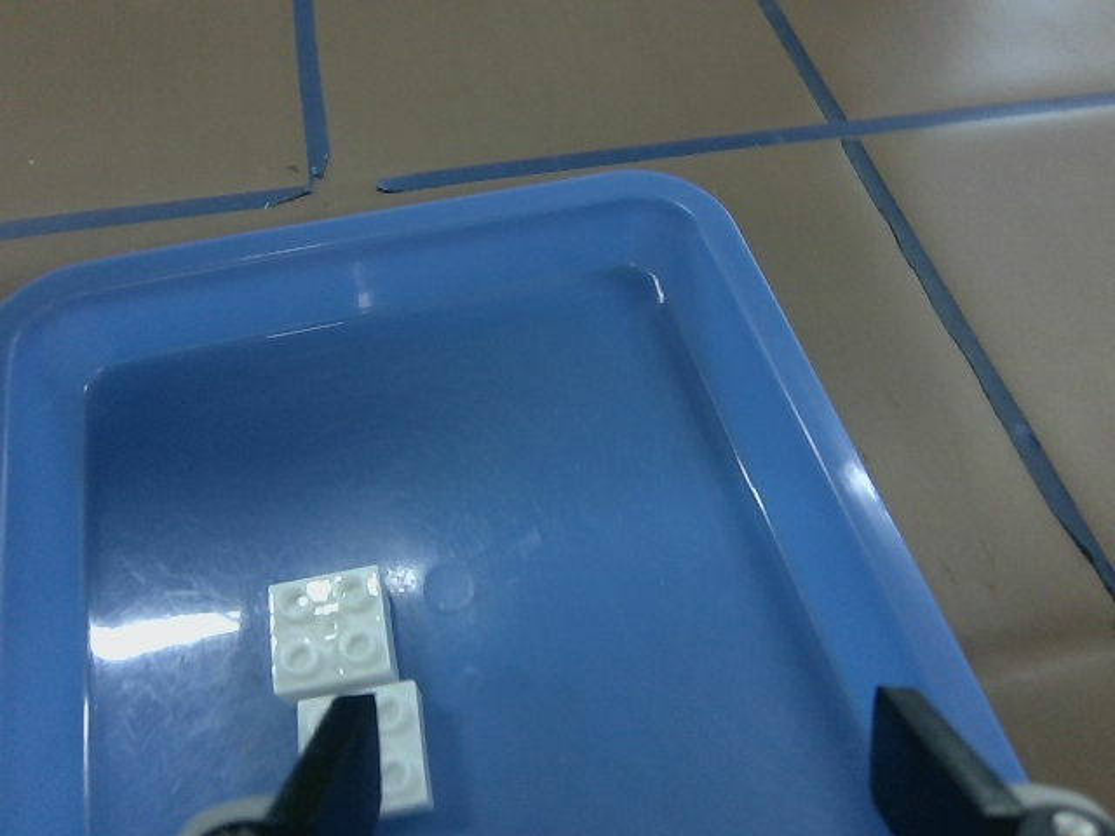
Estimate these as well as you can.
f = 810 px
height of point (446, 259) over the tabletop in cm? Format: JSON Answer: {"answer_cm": 2}
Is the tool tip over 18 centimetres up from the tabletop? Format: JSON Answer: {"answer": false}
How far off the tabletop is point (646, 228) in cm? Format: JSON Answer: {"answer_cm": 2}
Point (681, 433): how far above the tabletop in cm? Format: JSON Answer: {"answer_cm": 0}
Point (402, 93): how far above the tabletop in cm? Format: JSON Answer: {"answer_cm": 0}
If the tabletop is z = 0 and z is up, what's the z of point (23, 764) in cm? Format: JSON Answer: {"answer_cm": 2}
